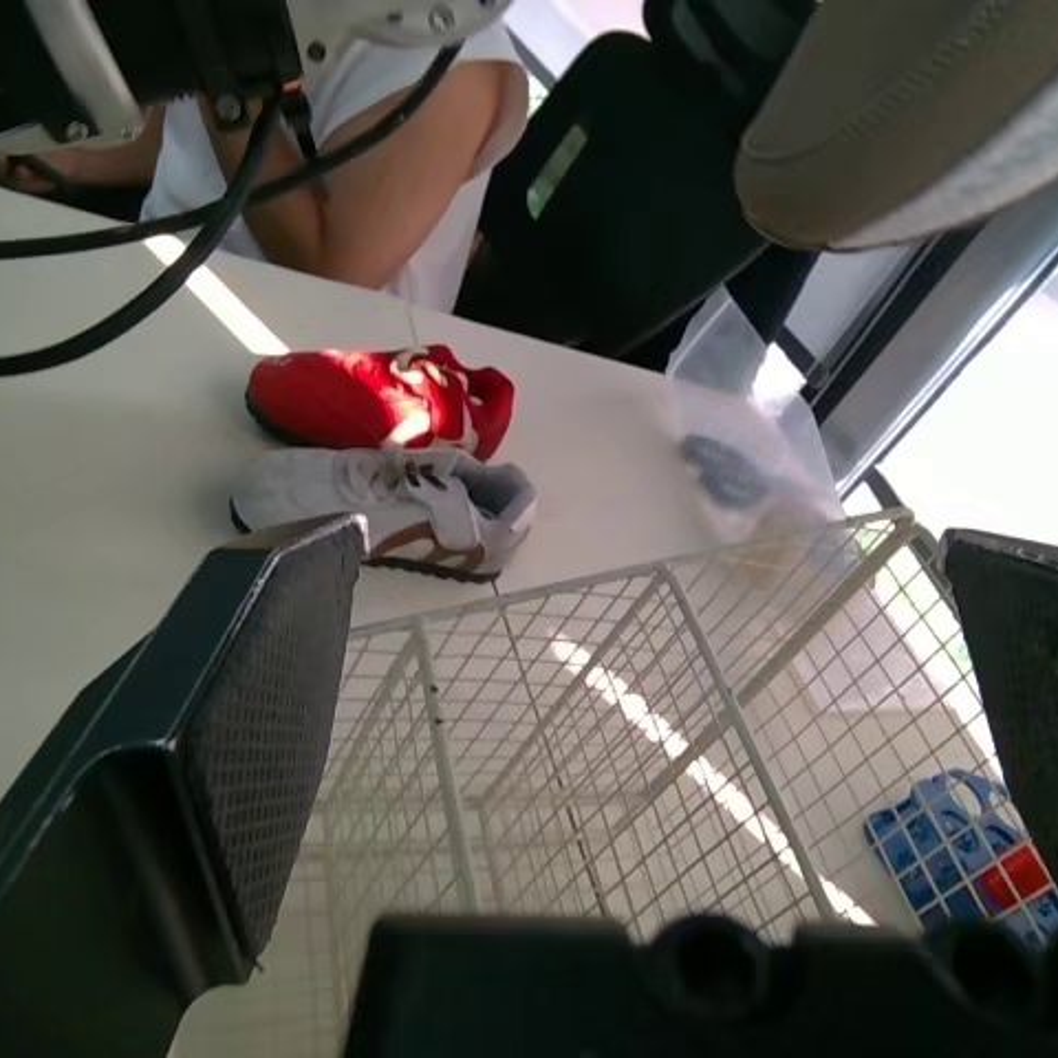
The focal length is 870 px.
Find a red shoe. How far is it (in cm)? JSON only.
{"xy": [331, 397], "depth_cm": 51.5}
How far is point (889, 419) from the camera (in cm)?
126.4
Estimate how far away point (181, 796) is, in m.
0.060
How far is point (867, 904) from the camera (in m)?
0.490
